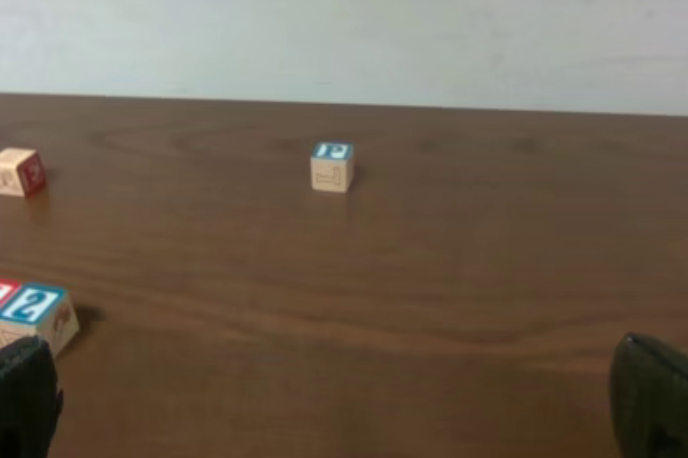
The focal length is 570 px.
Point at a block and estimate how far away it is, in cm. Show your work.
Location: (16, 172)
Endpoints: (15, 148), (15, 195)
Apparent size = 195 − 148 = 47 px
Real size ≈ 4.0 cm
Distance = focal length × real size / apparent size = 570 × 4.0 / 47 = 48.5 cm
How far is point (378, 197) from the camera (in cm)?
46.4
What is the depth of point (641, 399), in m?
0.09
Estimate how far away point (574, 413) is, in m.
0.28
